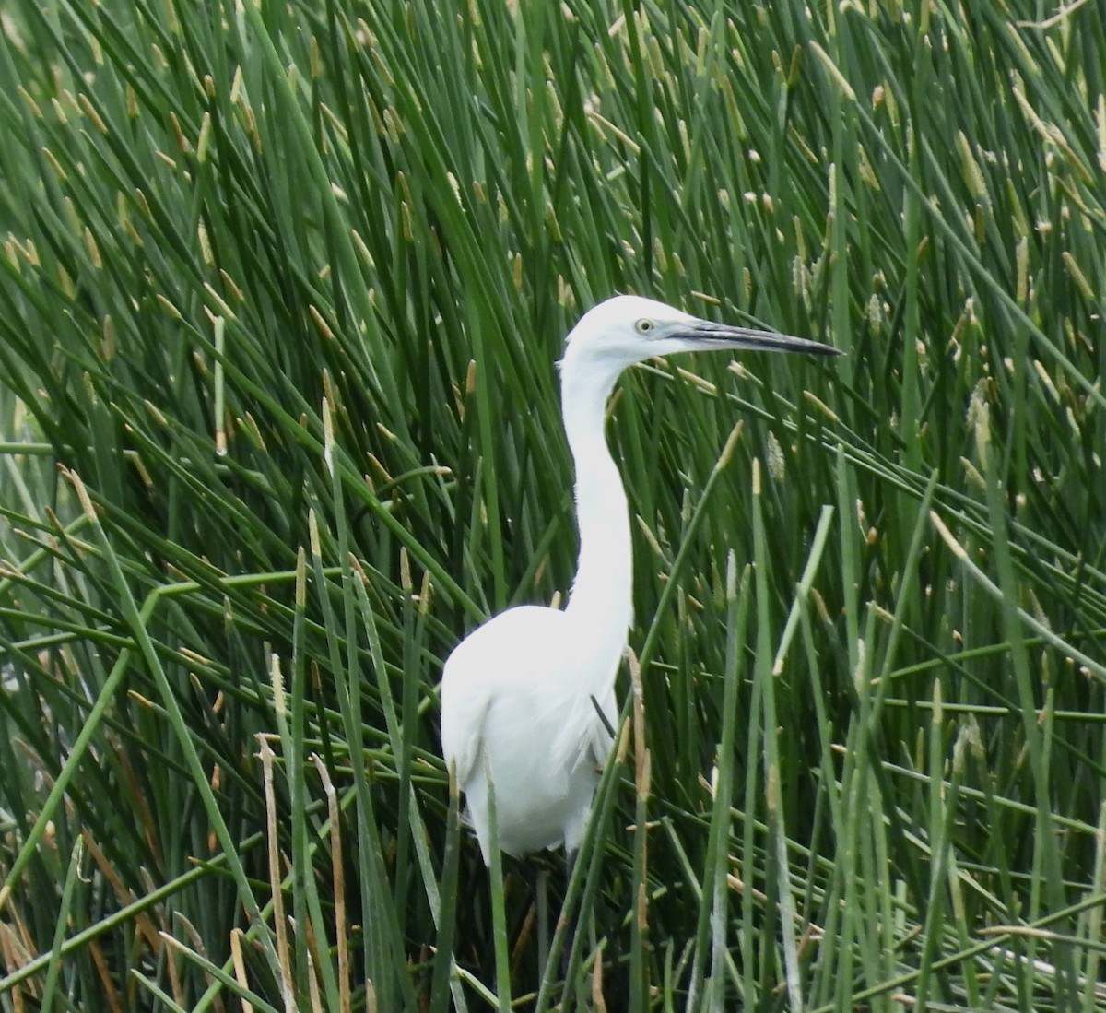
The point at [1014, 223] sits 130 centimetres from the camera.
